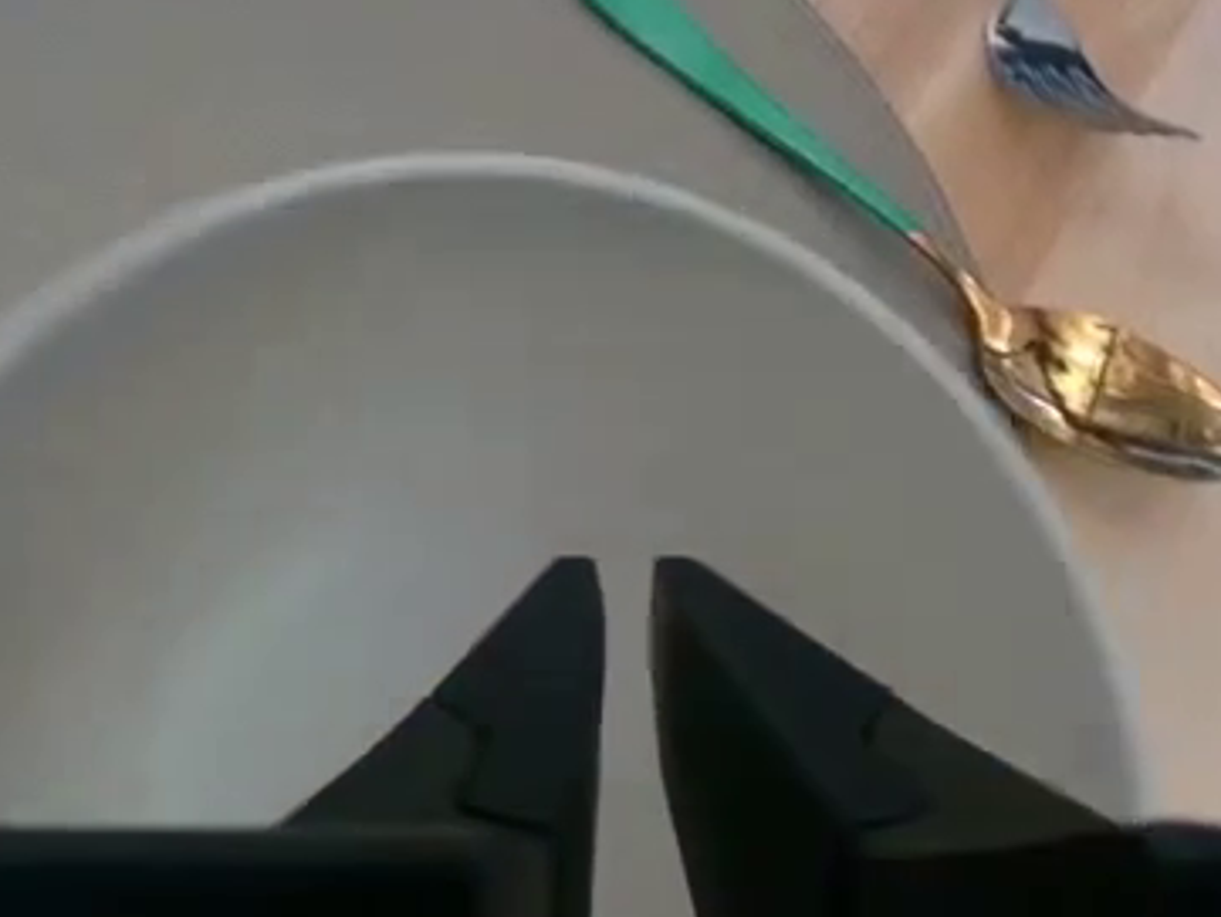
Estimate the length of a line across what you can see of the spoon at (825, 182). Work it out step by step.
True size ≈ 16.5 cm
Edges: (588, 5), (1219, 478)
Apparent size = √((1219 − 588)² + (478 − 5)²) = 789 px
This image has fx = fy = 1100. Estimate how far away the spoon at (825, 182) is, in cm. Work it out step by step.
Distance = focal length × true size ÷ apparent size = 1100 × 16.5 ÷ 789 = 23.0 cm
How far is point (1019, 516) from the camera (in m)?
0.148
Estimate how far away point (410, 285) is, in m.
0.155
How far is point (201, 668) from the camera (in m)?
0.173
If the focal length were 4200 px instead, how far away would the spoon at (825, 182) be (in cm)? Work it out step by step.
Distance = focal length × true size ÷ apparent size = 4200 × 16.5 ÷ 789 = 87.8 cm
